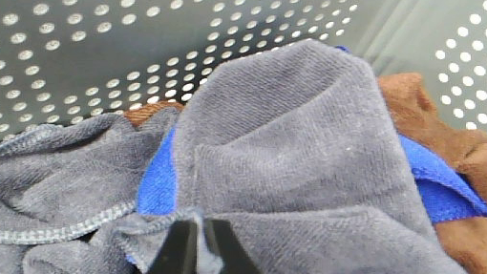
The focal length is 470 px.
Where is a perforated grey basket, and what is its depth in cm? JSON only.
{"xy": [60, 37], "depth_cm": 17.4}
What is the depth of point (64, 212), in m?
0.209
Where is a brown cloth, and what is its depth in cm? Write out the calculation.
Pixel: (138, 115)
Edges: (128, 119), (175, 102)
Size in pixels = √((175 - 128)² + (119 - 102)²) = 50 px
True size ≈ 2.8 cm
Depth = focal length · true size / size in pixels = 470 · 2.8 / 50 = 26.3 cm
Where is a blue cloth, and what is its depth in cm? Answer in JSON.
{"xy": [449, 199], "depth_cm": 19.4}
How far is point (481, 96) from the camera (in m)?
0.258
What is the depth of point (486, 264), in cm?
18.8
